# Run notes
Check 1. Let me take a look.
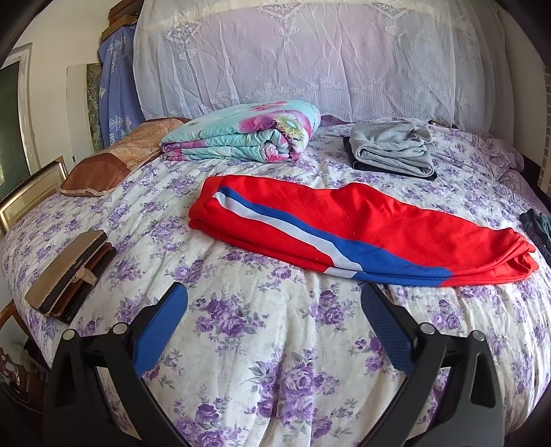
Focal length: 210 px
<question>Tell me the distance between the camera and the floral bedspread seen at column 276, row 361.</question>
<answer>145 millimetres</answer>
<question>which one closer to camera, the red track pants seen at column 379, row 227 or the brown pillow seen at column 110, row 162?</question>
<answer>the red track pants</answer>
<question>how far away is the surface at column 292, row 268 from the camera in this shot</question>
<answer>226 millimetres</answer>
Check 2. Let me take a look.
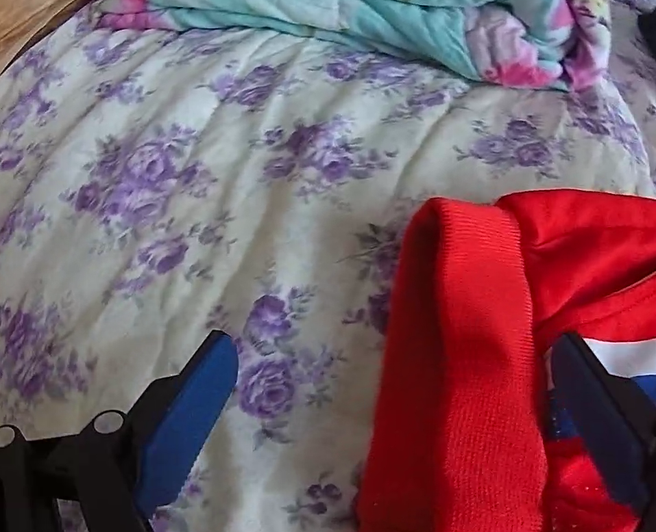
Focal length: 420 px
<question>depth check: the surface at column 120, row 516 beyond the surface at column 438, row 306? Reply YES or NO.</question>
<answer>NO</answer>
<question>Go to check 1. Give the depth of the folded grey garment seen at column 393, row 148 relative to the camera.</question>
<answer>436 millimetres</answer>
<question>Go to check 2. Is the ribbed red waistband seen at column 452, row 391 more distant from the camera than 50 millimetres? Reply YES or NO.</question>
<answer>YES</answer>
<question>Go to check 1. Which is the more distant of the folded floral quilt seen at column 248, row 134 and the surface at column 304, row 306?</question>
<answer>the folded floral quilt seen at column 248, row 134</answer>
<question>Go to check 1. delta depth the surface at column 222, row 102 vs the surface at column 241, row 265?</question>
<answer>587 millimetres</answer>
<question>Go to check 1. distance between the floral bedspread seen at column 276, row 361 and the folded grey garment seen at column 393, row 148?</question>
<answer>508 millimetres</answer>
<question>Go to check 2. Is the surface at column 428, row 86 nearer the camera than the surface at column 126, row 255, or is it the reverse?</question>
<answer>the surface at column 126, row 255</answer>
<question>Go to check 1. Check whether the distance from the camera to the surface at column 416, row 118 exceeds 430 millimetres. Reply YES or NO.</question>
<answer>YES</answer>
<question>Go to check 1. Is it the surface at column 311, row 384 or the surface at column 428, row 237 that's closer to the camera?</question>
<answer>the surface at column 311, row 384</answer>
